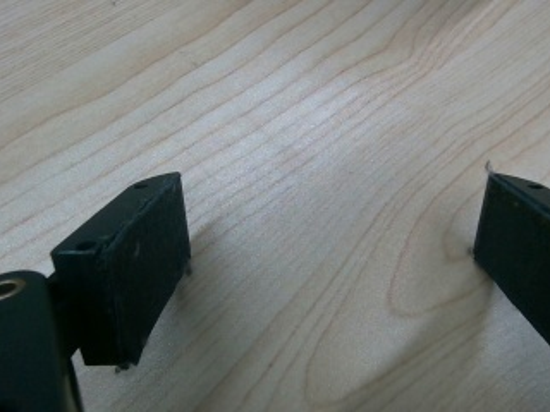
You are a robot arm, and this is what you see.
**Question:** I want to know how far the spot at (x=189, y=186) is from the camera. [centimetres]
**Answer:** The spot at (x=189, y=186) sits about 11.4 cm away.

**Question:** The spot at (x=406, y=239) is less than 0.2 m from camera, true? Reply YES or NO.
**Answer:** YES

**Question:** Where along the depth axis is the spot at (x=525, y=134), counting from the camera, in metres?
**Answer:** It's roughly 0.114 m from the lens.

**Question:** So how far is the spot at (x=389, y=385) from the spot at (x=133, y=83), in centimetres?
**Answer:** roughly 12.2 cm

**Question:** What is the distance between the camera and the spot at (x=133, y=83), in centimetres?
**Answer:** 13.1 cm from the camera.

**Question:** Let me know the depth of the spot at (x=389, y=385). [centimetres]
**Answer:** I'd say 8.8 cm.

